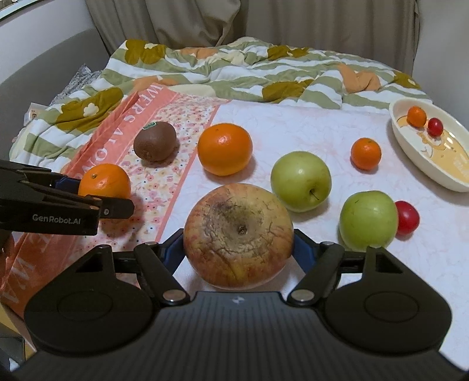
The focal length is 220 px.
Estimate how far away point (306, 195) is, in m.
0.173
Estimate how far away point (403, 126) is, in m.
0.261
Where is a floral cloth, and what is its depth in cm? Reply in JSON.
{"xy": [164, 164], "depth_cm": 26.2}
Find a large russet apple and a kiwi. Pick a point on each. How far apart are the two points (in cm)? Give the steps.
Large russet apple: pixel (237, 234), depth ≈ 10.9 cm
Kiwi: pixel (155, 140), depth ≈ 24.3 cm
Difference in the image plane ≈ 12.3 cm
Depth difference = 24.3 − 10.9 = 13.4 cm
Distance = √(difference in the image plane² + depth difference²) = √(12.3² + 13.4²) = 18.2 cm
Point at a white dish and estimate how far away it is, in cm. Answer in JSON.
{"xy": [410, 152], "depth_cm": 20.5}
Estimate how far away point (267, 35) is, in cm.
115.2
